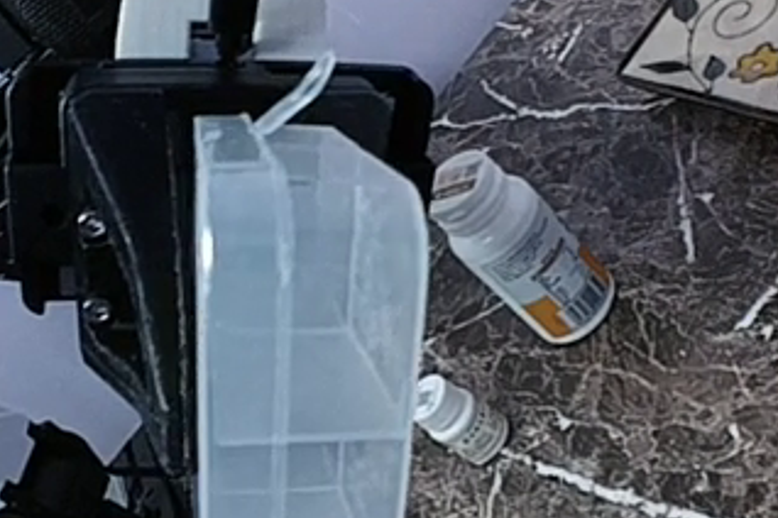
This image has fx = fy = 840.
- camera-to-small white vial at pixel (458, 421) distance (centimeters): 39.8
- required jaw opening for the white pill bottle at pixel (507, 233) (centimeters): 4.7
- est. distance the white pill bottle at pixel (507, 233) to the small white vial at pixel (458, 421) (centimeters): 9.4
